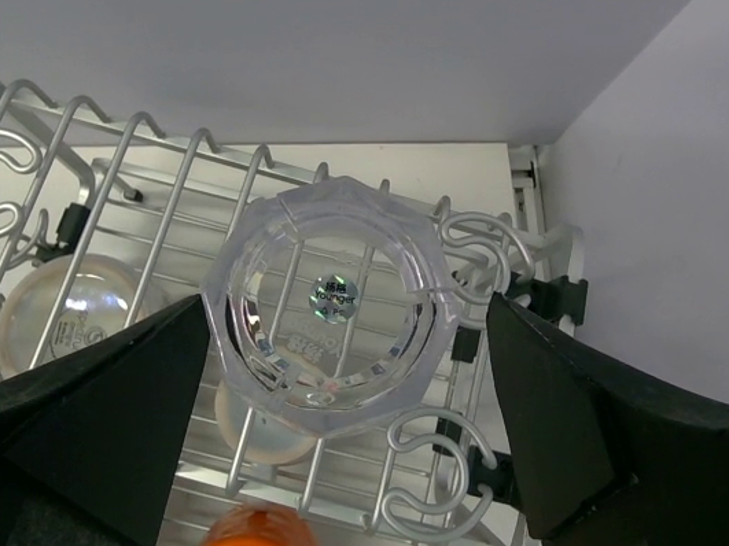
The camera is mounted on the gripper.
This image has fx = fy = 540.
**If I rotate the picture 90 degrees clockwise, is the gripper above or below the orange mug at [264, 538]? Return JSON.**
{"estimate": "below"}

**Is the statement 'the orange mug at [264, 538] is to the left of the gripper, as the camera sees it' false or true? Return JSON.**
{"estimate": "true"}

